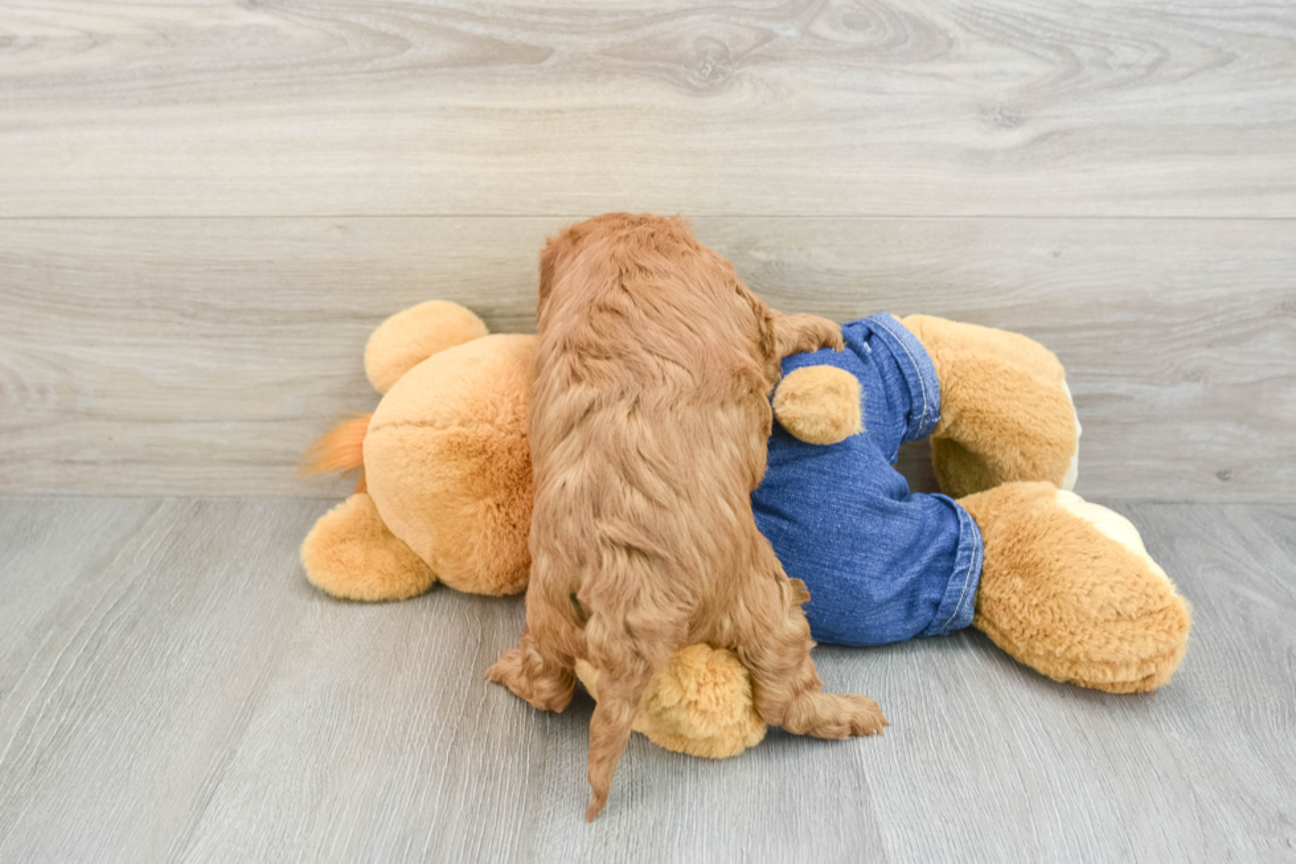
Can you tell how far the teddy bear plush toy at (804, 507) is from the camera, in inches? About 20.2 inches.
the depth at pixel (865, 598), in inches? About 20.4 inches.
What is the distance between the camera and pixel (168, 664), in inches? About 21.3 inches.
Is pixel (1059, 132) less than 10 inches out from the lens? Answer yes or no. No.
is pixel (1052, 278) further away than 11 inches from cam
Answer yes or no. Yes.
